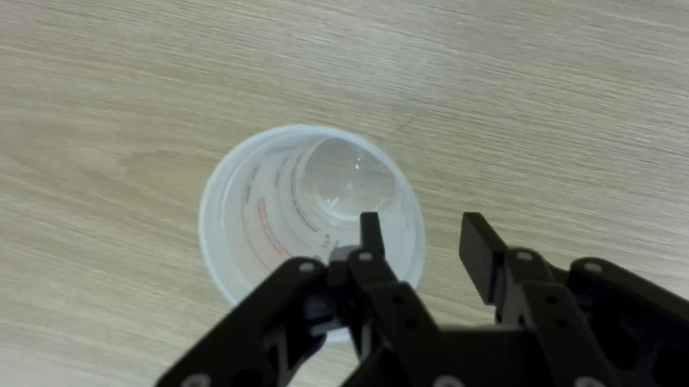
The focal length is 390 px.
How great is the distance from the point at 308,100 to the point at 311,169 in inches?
1.73

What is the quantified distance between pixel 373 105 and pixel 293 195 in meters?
0.076

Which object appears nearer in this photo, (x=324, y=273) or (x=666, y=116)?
(x=324, y=273)

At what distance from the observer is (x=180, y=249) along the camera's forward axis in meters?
0.288

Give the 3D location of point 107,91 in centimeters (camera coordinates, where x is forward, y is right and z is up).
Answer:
(26.4, -16.1, 6.9)

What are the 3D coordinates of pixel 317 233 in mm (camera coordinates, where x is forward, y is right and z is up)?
(253, -19, -25)

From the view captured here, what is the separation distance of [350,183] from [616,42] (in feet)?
0.563

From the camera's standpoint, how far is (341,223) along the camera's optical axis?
10.13 inches

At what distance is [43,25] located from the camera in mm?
257

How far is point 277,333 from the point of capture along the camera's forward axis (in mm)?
96

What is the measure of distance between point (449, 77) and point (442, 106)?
17mm

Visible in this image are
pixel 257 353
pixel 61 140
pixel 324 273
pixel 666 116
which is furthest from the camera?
pixel 61 140

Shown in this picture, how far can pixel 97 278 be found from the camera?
0.302 metres

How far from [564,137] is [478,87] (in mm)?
61

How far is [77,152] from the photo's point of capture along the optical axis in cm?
27.7

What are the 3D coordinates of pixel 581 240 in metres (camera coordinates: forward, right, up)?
(0.254, 0.150, -0.030)

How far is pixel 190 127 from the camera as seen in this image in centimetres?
26.4

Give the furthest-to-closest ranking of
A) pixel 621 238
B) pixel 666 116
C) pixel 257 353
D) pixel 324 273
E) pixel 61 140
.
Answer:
pixel 61 140, pixel 621 238, pixel 666 116, pixel 324 273, pixel 257 353

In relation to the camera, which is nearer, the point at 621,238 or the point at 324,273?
the point at 324,273

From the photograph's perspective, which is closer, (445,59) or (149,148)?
(445,59)

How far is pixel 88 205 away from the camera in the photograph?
287 millimetres

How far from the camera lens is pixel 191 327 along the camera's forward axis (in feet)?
0.998

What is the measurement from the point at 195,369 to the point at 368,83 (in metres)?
0.200
